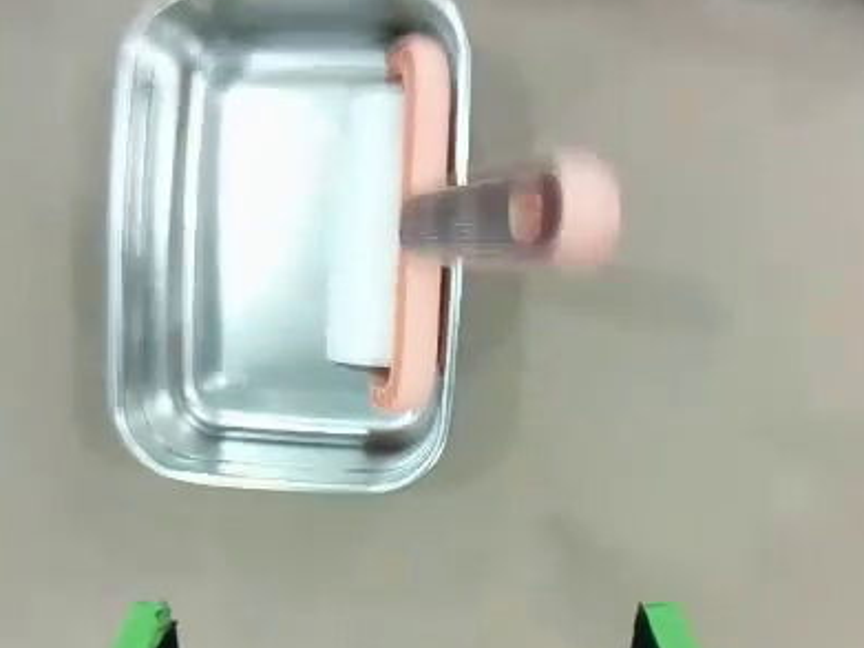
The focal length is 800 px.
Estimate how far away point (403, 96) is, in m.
0.269
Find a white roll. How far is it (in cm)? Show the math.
Pixel: (363, 242)
Endpoints: (358, 365), (370, 87)
Apparent size = sqrt((370 - 358)^2 + (365 - 87)^2) = 278 px
Actual size: about 10.2 cm
Distance = focal length * actual size / apparent size = 800 * 10.2 / 278 = 29.4 cm
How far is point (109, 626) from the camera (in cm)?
36.6
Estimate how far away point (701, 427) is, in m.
0.330
